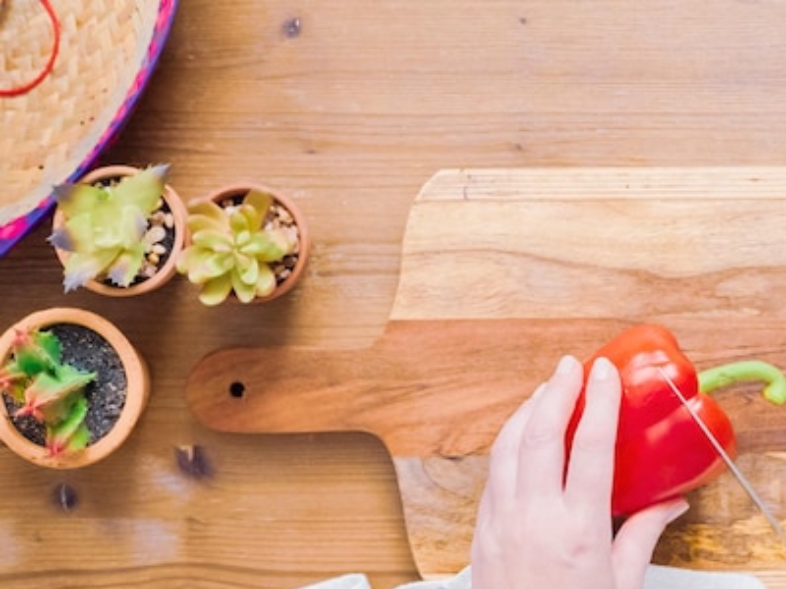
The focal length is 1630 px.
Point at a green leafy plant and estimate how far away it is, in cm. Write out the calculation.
Pixel: (109, 226)
Edge pixels: (65, 291), (164, 165)
Apparent size = √((164 - 65)² + (291 - 165)²) = 160 px
Real size ≈ 8.3 cm
Distance = focal length · real size / apparent size = 1630 · 8.3 / 160 = 84.6 cm
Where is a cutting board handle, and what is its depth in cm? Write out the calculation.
Pixel: (281, 389)
Edge pixels: (187, 391), (403, 374)
Apparent size = √((403 - 187)² + (391 - 374)²) = 217 px
Real size ≈ 12.3 cm
Distance = focal length · real size / apparent size = 1630 · 12.3 / 217 = 92.4 cm
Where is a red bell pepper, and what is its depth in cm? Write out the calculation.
Pixel: (665, 419)
Edge pixels: (627, 515), (690, 362)
Apparent size = √((690 - 627)² + (515 - 362)²) = 165 px
Real size ≈ 8.9 cm
Distance = focal length · real size / apparent size = 1630 · 8.9 / 165 = 87.9 cm
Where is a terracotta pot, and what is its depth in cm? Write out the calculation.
Pixel: (171, 252)
Edge pixels: (116, 165), (150, 291)
Apparent size = √((150 - 116)² + (291 - 165)²) = 131 px
Real size ≈ 7.1 cm
Distance = focal length · real size / apparent size = 1630 · 7.1 / 131 = 88.3 cm
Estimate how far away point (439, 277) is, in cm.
92.2
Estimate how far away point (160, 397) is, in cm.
94.9
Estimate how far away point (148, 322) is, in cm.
94.8
